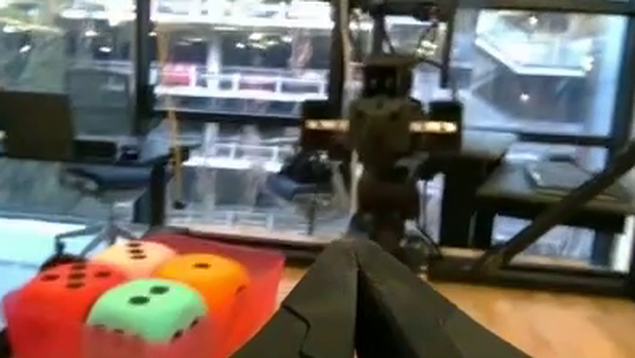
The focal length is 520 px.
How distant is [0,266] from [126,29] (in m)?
1.231

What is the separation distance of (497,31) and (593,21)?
35.0cm

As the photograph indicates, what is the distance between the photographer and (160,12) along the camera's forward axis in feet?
7.193

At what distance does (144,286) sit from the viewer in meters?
0.440

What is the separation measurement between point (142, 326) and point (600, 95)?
2.093 meters

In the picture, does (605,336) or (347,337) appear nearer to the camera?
(347,337)

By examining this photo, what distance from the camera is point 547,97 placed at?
2066mm

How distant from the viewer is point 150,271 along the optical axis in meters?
0.475

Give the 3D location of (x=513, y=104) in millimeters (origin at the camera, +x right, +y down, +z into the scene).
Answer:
(771, -297, 2087)

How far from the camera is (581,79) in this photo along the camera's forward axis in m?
2.039

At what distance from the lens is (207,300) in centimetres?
45.1

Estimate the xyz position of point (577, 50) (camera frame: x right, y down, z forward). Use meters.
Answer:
(0.991, -0.490, 2.015)

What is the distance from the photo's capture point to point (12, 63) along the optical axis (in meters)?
2.347

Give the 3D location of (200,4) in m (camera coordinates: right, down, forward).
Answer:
(-0.493, -0.736, 2.166)

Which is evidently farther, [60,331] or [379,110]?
[379,110]

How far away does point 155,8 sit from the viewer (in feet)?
7.189

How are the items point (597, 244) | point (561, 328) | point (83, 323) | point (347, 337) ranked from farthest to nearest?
1. point (597, 244)
2. point (561, 328)
3. point (83, 323)
4. point (347, 337)

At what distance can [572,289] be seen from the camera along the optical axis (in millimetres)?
635

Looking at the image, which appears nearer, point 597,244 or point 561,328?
point 561,328

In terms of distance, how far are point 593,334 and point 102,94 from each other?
2.255 m

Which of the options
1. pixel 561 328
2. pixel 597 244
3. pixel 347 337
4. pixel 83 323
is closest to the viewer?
pixel 347 337

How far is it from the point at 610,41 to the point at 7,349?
7.143 ft

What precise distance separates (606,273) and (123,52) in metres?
2.139
